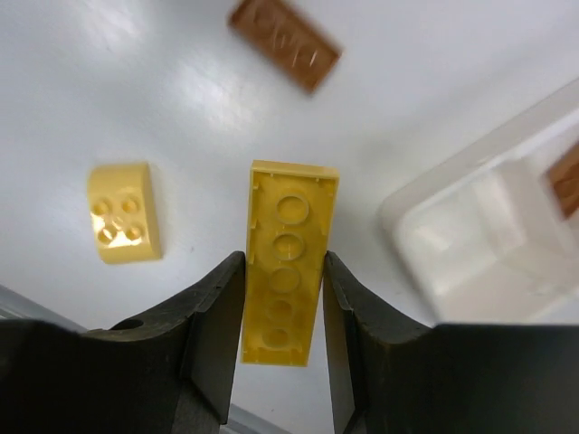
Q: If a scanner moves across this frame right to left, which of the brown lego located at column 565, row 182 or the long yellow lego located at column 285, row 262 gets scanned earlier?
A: The brown lego
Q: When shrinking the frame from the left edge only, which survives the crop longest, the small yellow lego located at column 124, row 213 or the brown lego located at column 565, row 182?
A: The brown lego
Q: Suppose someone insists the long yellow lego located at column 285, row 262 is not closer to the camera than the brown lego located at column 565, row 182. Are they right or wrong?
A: Wrong
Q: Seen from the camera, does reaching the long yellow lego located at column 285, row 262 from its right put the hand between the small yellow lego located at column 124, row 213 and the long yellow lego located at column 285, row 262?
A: No
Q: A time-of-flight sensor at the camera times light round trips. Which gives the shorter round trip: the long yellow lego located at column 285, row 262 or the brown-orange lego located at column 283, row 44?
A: The long yellow lego
